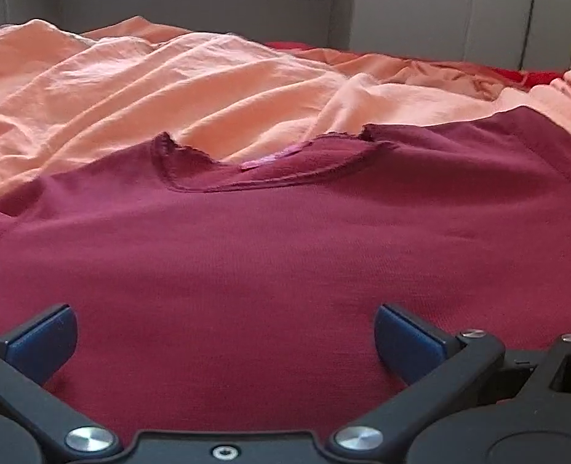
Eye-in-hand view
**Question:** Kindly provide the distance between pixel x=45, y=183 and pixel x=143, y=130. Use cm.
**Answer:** 13.4

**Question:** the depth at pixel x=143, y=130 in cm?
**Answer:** 41.9

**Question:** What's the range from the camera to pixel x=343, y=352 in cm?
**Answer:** 17.9

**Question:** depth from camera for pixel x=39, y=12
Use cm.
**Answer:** 168.8

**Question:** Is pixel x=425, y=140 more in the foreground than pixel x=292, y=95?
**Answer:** yes

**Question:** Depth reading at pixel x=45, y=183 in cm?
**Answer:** 30.8

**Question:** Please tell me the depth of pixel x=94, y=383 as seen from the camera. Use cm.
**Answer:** 16.1

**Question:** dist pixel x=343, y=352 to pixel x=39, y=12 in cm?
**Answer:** 213.6

